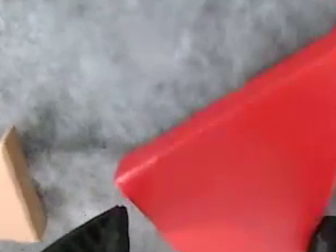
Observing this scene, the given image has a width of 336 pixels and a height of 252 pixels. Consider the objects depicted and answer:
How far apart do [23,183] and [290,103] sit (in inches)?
2.85

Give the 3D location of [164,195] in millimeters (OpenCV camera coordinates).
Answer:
(-1, 16, 116)

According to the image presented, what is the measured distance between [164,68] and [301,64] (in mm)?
30

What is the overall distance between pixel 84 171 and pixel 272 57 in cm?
5.8

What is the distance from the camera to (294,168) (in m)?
0.111

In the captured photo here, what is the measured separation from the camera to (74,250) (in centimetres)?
10.9

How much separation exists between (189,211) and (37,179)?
1.81 inches

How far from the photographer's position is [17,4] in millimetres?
110

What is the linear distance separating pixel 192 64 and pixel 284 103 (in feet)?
0.072

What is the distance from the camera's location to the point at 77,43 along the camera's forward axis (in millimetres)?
113

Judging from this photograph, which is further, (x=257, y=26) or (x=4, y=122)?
(x=4, y=122)

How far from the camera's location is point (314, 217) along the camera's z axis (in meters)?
0.116

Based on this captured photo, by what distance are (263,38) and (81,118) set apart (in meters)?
0.048

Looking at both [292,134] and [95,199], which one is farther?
[95,199]

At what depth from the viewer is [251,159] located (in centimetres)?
10.9

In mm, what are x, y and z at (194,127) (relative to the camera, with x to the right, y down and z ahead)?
(6, 0, 112)

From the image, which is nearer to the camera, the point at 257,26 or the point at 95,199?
the point at 257,26

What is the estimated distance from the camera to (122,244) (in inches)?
4.66

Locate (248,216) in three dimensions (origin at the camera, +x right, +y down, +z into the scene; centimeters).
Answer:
(1.9, 2.1, 11.6)

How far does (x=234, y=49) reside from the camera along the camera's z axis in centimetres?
10.7

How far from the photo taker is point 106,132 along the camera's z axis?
12.4 cm
